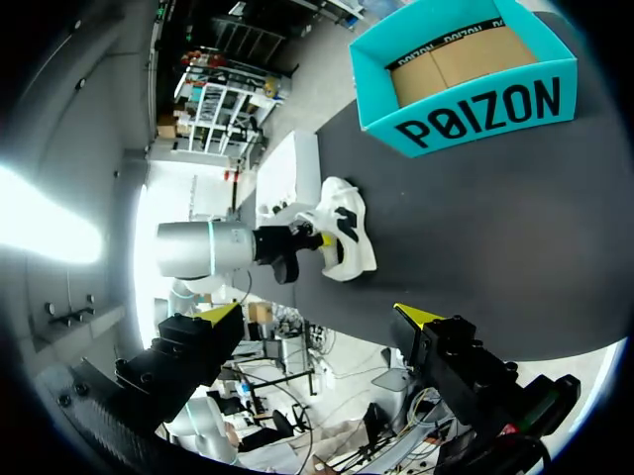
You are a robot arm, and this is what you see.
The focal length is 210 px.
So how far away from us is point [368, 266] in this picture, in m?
around 0.484 m
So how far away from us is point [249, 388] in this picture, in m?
around 1.523 m
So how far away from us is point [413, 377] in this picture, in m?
around 0.886 m
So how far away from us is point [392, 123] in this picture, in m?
around 0.289 m
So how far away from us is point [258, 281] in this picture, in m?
around 1.186 m
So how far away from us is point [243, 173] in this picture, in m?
around 4.735 m
